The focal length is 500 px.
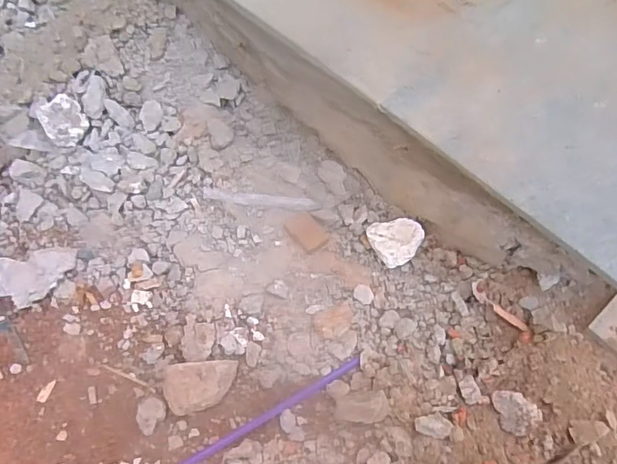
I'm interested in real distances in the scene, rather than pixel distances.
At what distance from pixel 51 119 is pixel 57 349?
0.322 meters

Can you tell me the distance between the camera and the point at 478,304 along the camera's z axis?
0.573 meters

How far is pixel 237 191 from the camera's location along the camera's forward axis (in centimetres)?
68.9

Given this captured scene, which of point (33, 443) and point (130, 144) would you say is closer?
point (33, 443)

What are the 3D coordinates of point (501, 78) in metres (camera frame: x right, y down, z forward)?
(0.209, -0.166, 0.547)

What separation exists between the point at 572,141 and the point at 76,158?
63.4 cm

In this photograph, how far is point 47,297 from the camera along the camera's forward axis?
63.0cm

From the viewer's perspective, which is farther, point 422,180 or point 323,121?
point 323,121

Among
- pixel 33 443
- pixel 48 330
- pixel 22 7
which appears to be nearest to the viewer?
pixel 33 443

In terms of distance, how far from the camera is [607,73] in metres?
0.553

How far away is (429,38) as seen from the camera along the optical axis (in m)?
0.586

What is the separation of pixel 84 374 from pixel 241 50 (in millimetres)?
467

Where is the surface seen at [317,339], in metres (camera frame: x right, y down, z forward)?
(0.010, 0.126, 0.593)

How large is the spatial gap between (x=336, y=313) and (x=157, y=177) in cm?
31.0

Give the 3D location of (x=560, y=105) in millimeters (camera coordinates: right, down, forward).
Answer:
(268, -135, 538)

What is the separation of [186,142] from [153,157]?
0.050 meters

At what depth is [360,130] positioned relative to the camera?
60.9 cm

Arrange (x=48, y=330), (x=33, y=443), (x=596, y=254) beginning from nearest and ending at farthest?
(x=596, y=254) → (x=33, y=443) → (x=48, y=330)

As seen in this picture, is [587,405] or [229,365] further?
[229,365]

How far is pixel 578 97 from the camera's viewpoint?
54.1 centimetres

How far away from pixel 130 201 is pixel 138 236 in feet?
0.176

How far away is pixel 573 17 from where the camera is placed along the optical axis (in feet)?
1.927

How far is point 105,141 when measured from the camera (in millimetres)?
720
